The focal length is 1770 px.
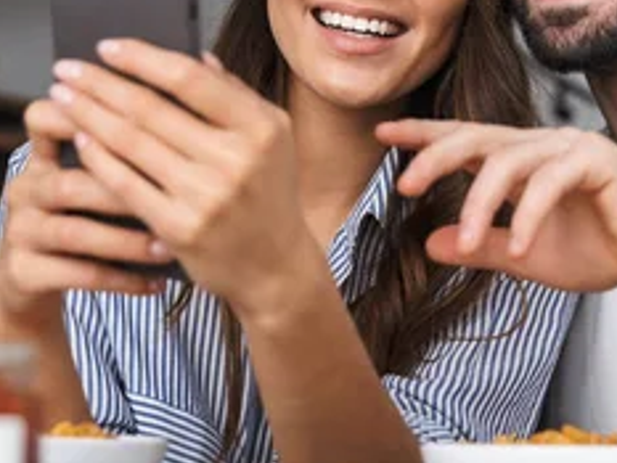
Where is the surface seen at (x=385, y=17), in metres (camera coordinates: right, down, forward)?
(0.08, -0.21, 1.73)

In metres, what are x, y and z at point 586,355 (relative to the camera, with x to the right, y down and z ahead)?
(0.27, 0.12, 1.71)

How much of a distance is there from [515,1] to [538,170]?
70 cm

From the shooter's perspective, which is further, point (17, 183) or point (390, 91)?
point (390, 91)

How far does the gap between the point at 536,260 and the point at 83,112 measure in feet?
1.04

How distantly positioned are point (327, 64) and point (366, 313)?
248 millimetres

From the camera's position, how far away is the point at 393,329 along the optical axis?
1695 mm

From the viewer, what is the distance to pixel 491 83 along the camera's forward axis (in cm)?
178

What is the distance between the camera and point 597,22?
5.63ft

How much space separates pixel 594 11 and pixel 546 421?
1.35 ft

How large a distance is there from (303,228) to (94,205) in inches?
5.4

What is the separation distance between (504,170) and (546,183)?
0.03m

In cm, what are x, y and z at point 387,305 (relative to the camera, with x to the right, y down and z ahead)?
(8, 7, 171)

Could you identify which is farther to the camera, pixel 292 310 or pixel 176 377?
pixel 176 377

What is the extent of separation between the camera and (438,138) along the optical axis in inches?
43.4

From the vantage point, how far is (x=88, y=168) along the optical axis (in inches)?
41.7

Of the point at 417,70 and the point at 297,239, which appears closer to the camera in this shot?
the point at 297,239

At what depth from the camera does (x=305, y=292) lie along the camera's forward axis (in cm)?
121

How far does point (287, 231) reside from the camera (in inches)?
44.2

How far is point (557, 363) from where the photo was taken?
175 centimetres

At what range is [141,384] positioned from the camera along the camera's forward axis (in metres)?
1.65
